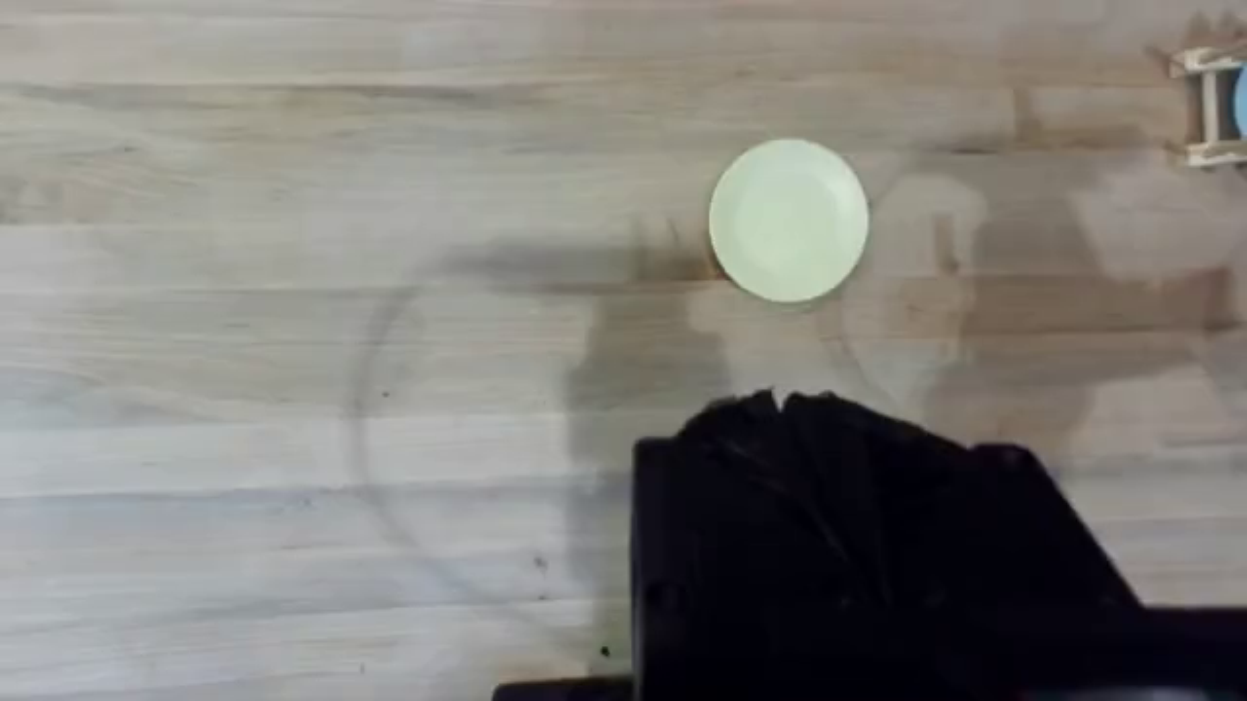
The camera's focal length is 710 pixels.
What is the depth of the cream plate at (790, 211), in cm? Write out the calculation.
Physical size ≈ 11.3 cm
Edge pixels: (789, 141), (789, 300)
Apparent size = 300 - 141 = 159 px
Depth = focal length * physical size / apparent size = 710 * 11.3 / 159 = 50.5 cm
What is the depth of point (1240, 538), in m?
0.55
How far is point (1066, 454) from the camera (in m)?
0.54
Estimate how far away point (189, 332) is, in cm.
48.3
